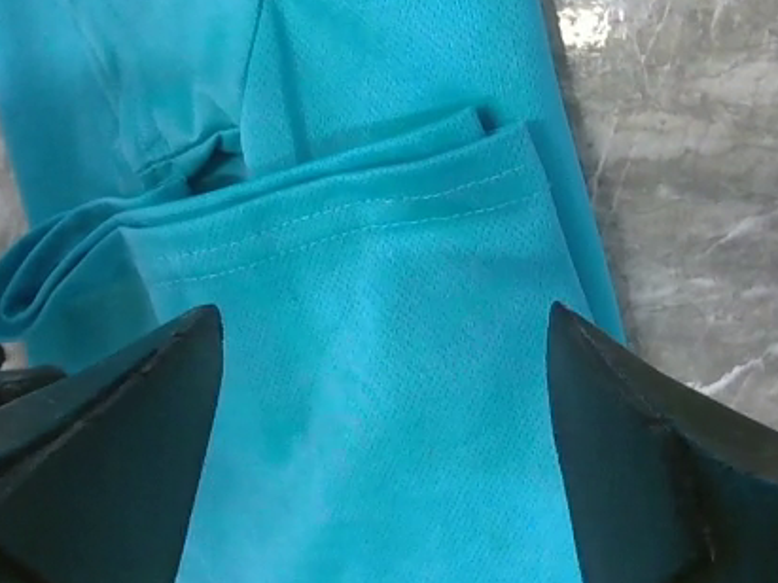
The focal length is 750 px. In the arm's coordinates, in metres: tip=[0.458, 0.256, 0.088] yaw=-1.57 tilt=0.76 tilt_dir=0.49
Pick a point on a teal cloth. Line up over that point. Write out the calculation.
Teal cloth: pixel (250, 0)
Where the gripper would land: (457, 273)
Offset right in the picture: about -0.064 m
Offset up in the picture: about 0.068 m
Picture right, in the arm's axes = (cos(yaw), sin(yaw)) = (cos(-1.57), sin(-1.57)) = (0.001, -1.000)
Picture up, in the arm's axes = (-sin(yaw), cos(yaw)) = (1.000, 0.001)
Move = offset right * picture right + offset up * picture up = -0.064 * (0.001, -1.000) + 0.068 * (1.000, 0.001) = (0.068, 0.064) m
Target = tip + move = (0.458, 0.256) + (0.068, 0.064) = (0.526, 0.320) m
Length of the move = sqrt(0.068^2 + 0.064^2) = 0.093 m
Lined up before moving (within 0.02 m)? 0.093 >= 0.02, so no
